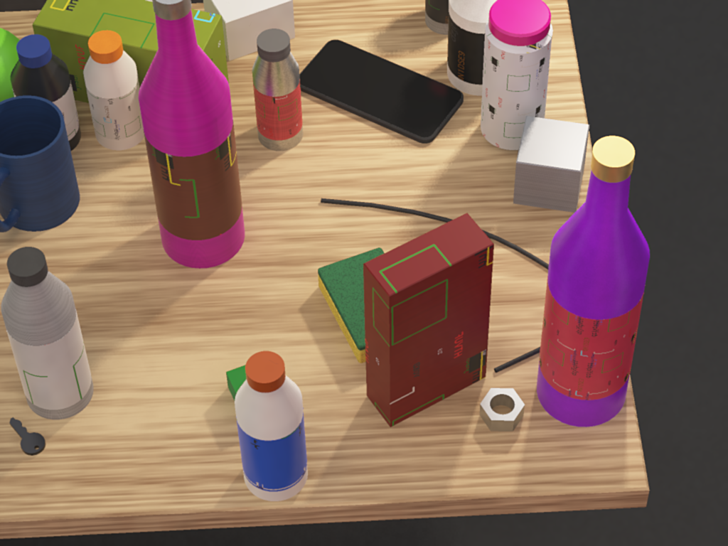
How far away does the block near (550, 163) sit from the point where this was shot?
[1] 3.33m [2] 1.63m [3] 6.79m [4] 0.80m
[2]
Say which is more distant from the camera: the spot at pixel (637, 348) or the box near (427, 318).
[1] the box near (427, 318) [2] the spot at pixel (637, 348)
[2]
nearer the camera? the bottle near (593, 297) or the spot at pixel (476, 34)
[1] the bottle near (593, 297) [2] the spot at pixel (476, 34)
[1]
